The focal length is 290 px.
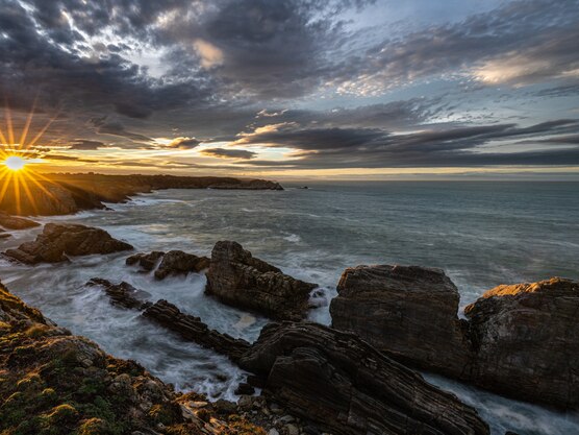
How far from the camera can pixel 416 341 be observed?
51.5 ft

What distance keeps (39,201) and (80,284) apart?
170 ft

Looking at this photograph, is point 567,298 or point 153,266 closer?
point 567,298

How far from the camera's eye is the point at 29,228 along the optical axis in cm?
4543

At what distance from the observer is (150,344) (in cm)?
1663

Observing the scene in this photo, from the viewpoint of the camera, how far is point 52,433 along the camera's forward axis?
229 inches

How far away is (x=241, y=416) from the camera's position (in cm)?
1072

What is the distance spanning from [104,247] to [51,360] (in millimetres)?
29106

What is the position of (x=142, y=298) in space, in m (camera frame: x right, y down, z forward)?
(-11.80, 6.51, 22.29)

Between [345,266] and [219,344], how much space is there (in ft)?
62.5

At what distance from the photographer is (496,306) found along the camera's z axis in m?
16.0

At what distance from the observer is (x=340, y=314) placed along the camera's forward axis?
56.5 feet

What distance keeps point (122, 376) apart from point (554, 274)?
40.6 meters

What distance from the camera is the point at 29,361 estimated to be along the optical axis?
25.4 feet

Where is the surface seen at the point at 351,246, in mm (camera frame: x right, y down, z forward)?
(8891, 4294, 42178)

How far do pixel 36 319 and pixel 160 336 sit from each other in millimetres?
6588

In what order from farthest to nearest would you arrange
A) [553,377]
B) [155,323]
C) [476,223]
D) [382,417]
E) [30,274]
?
[476,223], [30,274], [155,323], [553,377], [382,417]

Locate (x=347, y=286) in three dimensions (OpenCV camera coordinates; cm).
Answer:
(344, 417, 1748)

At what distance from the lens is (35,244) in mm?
30021

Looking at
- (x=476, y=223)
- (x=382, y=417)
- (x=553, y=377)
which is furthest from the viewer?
(x=476, y=223)

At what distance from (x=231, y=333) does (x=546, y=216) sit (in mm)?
92665

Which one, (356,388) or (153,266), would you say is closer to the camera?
(356,388)

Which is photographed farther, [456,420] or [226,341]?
[226,341]
